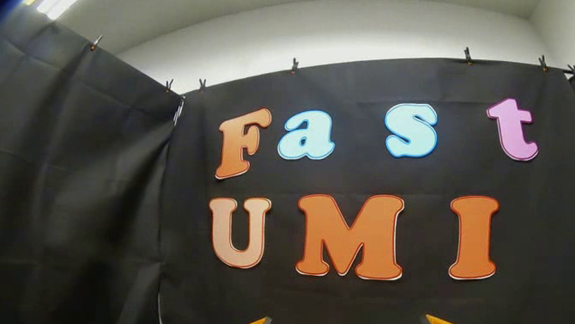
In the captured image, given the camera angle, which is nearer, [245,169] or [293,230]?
[293,230]

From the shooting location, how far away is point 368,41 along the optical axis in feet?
5.641

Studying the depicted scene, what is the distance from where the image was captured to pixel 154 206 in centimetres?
123.5

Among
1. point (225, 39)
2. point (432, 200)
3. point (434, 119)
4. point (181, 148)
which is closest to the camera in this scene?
point (432, 200)

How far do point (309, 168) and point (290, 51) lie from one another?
126.0 cm

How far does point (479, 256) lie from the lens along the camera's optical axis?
65.5 centimetres

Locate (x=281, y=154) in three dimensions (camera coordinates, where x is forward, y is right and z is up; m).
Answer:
(1.130, -0.027, 0.036)

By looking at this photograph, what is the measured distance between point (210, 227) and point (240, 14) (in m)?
2.325

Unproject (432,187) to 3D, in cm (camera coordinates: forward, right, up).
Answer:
(81.0, 45.8, -8.5)

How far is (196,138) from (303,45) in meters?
1.093

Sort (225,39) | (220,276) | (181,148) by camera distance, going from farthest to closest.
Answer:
(225,39)
(181,148)
(220,276)

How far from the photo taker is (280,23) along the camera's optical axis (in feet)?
6.873

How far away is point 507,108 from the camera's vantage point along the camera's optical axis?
0.785 meters

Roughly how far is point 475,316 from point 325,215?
63.8cm

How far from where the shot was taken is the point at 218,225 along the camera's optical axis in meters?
1.147

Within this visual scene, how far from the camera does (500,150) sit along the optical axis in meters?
0.744

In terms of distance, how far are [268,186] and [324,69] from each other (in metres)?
0.652

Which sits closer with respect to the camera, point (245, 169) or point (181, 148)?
point (245, 169)

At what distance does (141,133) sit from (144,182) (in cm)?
28.4

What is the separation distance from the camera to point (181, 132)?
142.1 cm

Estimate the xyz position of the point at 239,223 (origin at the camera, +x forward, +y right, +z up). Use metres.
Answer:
(1.099, -0.201, -0.275)

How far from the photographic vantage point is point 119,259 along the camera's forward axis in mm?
1012
